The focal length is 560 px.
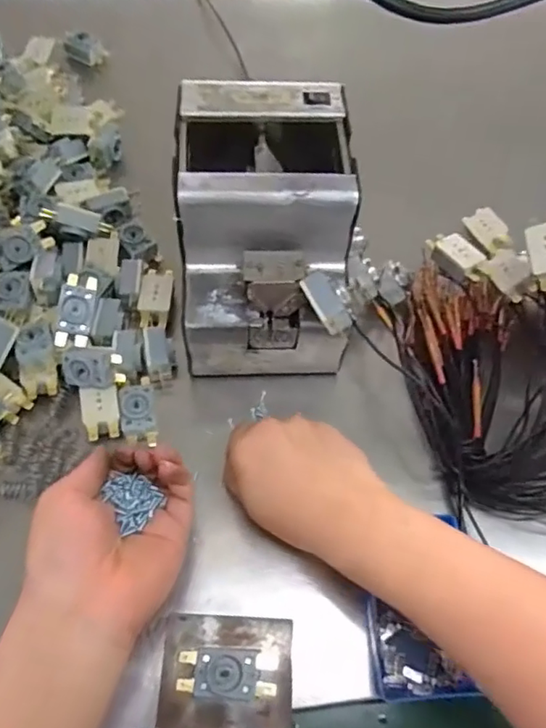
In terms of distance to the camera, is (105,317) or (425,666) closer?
(425,666)

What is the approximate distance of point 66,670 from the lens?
27.2 cm

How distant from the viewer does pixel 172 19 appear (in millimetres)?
717

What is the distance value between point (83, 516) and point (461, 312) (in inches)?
13.53

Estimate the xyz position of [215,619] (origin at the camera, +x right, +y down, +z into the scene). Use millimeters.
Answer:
(-36, 162, 348)

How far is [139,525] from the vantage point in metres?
0.341

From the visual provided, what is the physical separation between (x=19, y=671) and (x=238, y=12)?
2.489 feet

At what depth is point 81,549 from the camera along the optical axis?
289 mm

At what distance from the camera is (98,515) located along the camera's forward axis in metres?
0.306

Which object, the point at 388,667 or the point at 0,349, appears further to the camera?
the point at 0,349

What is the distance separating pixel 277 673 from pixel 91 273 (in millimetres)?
331

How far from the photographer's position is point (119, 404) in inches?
16.97

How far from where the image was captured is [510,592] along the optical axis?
0.277 m

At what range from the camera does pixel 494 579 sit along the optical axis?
0.923 ft

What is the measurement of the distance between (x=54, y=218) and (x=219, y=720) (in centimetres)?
39.9

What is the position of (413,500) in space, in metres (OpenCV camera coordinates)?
(0.117, 0.114, 0.459)

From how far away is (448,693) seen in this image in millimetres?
350

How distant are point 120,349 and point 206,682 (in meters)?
0.247

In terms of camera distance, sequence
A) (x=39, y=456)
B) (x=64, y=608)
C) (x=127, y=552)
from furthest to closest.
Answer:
(x=39, y=456)
(x=127, y=552)
(x=64, y=608)

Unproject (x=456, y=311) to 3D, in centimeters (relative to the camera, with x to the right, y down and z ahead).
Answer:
(15.5, -4.4, 47.3)

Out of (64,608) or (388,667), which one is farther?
(388,667)

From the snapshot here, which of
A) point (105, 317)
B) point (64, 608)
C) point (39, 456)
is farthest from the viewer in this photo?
point (105, 317)

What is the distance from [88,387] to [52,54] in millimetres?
441
